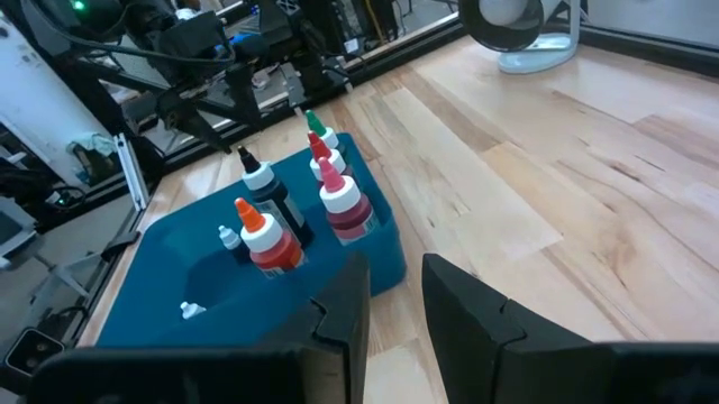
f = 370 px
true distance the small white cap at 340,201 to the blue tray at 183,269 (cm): 26
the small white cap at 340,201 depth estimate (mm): 252
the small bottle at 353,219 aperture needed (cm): 3
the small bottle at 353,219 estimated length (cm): 6
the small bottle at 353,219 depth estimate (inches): 10
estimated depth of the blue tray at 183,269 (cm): 41
